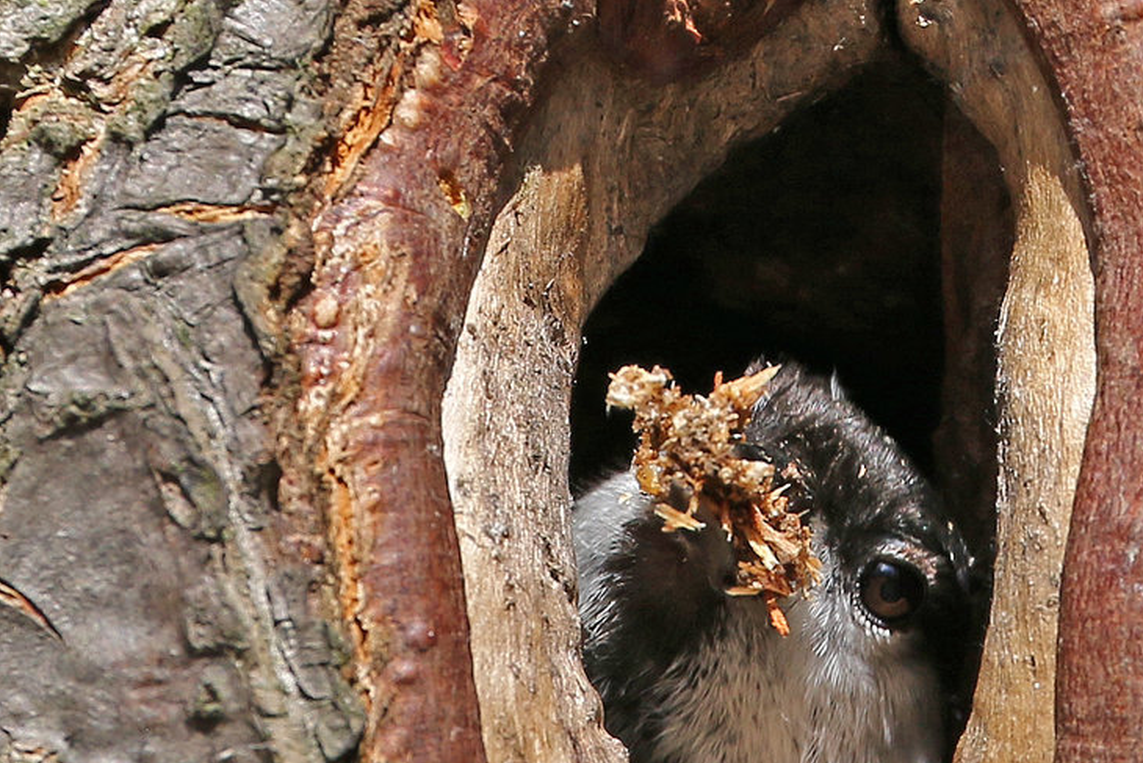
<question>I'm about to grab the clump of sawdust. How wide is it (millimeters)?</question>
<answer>Around 15 millimetres</answer>
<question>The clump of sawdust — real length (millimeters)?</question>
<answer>Around 22 millimetres</answer>
